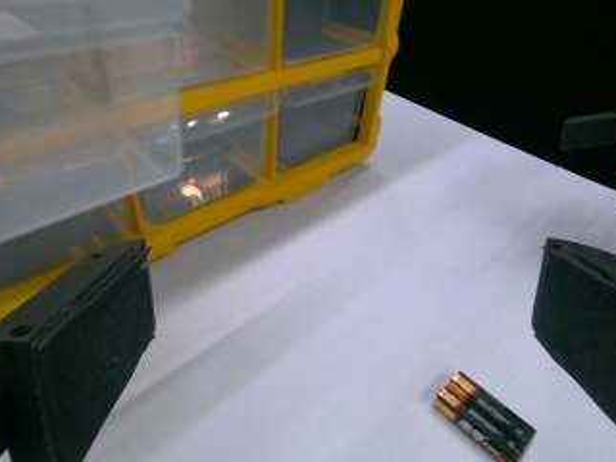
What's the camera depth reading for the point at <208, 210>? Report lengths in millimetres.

Roughly 326 millimeters

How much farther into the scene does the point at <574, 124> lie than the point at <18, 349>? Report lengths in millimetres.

Roughly 272 millimeters

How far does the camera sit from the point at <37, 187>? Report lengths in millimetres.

Roughly 152 millimeters

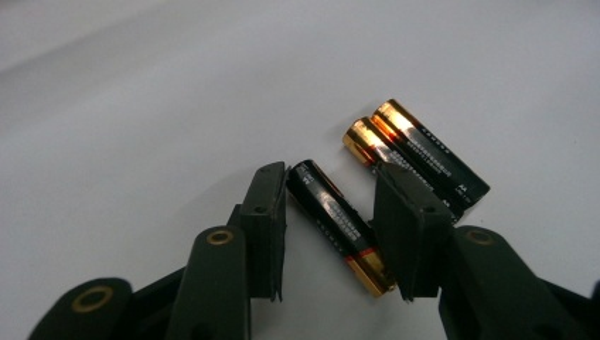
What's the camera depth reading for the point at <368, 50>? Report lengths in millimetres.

Roughly 148 millimeters

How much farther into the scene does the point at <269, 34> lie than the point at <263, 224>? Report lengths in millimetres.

Roughly 78 millimeters

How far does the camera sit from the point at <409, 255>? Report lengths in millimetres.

Roughly 74 millimeters

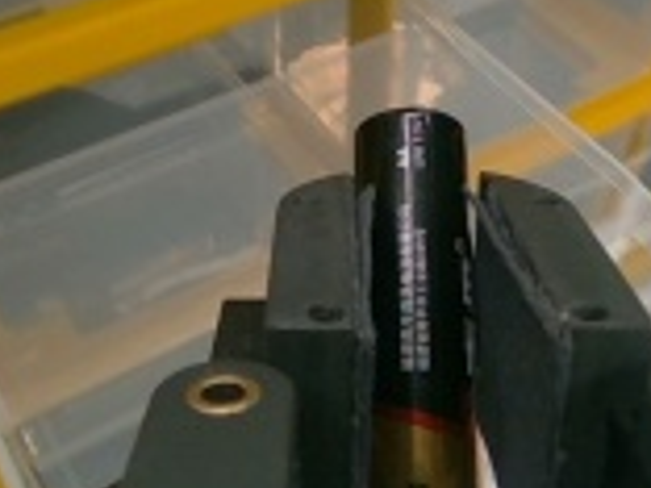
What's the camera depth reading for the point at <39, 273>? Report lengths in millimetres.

Roughly 183 millimeters

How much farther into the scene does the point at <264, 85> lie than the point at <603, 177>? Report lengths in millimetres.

Roughly 32 millimeters

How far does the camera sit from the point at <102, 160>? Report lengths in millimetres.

Roughly 182 millimeters

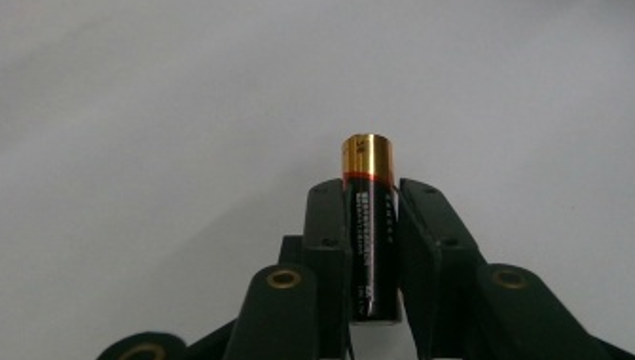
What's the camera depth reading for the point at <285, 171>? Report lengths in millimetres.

Roughly 141 millimeters

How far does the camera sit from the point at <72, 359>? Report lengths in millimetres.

Roughly 110 millimeters

